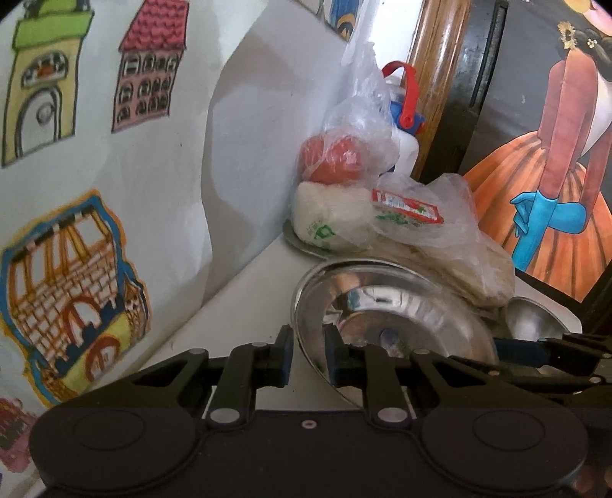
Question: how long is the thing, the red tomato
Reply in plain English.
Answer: About 6.9 centimeters.

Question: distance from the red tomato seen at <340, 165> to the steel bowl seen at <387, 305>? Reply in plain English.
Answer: Best guess: 15.5 centimeters.

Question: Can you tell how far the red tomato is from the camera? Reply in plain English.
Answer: Roughly 29.2 centimeters from the viewpoint.

